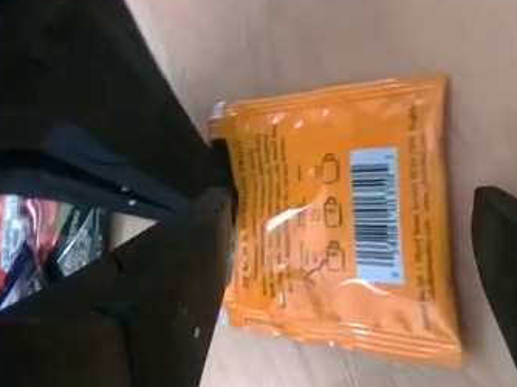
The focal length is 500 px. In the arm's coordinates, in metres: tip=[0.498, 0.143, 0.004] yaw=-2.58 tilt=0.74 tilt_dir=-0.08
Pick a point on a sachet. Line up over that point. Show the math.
Sachet: at (344, 220)
Where the gripper would land: (374, 215)
Error right in the image ≈ -0.008 m
Error up in the image ≈ -0.002 m
Image right, in the arm's axes = (cos(yaw), sin(yaw)) = (cos(-2.58), sin(-2.58)) = (-0.846, -0.533)
Image up, in the arm's axes = (-sin(yaw), cos(yaw)) = (0.533, -0.846)
Move = error right × image right + error up × image up = -0.008 × (-0.846, -0.533) + (-0.002) × (0.533, -0.846) = (0.006, 0.006) m
Target = tip + move = (0.498, 0.143) + (0.006, 0.006) = (0.504, 0.149) m
Distance to move = √(0.006² + 0.006²) = 0.008 m
Lined up to begin with (within 0.02 m)? 0.008 < 0.02, so yes
